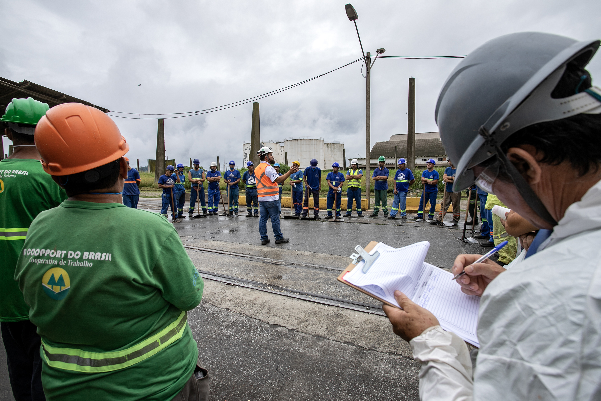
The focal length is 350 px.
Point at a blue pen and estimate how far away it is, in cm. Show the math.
Position in the image: (483, 258)
Edges: (451, 280), (506, 241)
Apparent size = √((506 - 451)² + (280 - 241)²) = 67 px
Actual size ≈ 13.8 cm
Distance = focal length · actual size / apparent size = 350 · 13.8 / 67 = 72.1 cm
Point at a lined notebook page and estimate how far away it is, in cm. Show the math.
Position in the image: (391, 270)
Edges: (354, 285), (427, 252)
Apparent size = √((427 - 354)² + (285 - 252)²) = 80 px
Actual size ≈ 16.2 cm
Distance = focal length · actual size / apparent size = 350 · 16.2 / 80 = 70.9 cm
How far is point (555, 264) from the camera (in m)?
0.384
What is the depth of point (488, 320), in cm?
41.3
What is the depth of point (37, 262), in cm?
59.2
